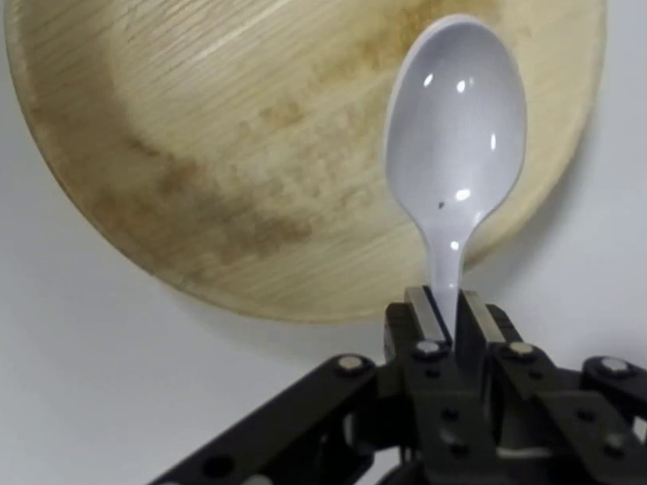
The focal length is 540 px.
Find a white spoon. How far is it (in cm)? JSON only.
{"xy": [457, 148], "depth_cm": 16.4}
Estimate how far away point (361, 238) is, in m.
0.270
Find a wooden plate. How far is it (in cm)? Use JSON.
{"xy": [185, 235], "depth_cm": 24.5}
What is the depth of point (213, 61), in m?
0.248
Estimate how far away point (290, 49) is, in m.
0.253
